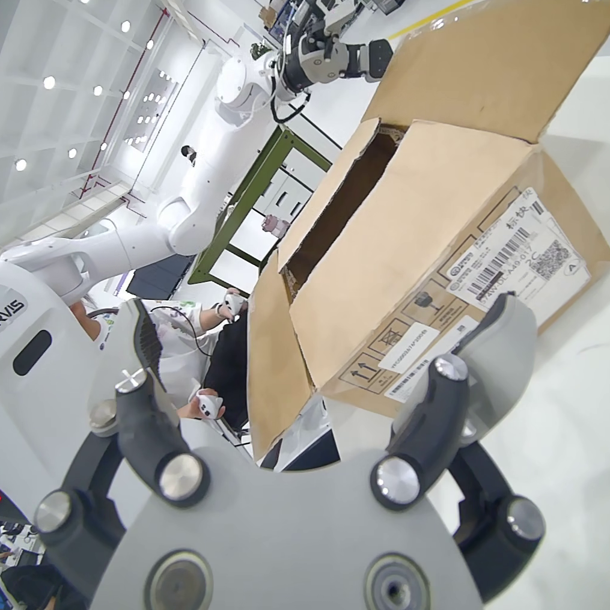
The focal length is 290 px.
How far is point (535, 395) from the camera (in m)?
0.235
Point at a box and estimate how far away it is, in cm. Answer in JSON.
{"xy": [443, 207], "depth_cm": 20.0}
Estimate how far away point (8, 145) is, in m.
3.897
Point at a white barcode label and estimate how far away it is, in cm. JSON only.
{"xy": [525, 256], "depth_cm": 19.7}
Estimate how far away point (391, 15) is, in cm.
309.8
